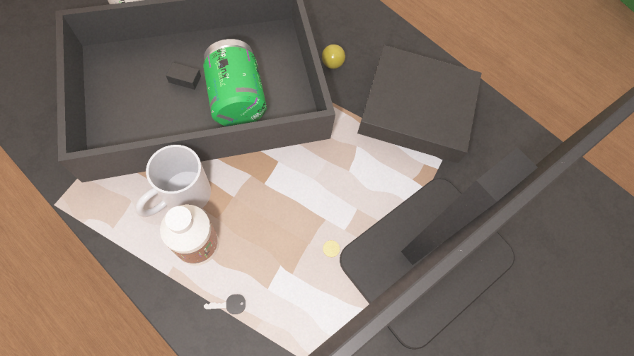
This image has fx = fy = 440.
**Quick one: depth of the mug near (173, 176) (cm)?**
It's about 66.0 cm away.

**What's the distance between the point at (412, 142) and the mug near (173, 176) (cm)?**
Around 37.0 cm, point to point.

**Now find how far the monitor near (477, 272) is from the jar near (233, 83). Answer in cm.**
Around 44.3 cm.

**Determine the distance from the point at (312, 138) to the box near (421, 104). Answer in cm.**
Estimated: 18.1 cm.

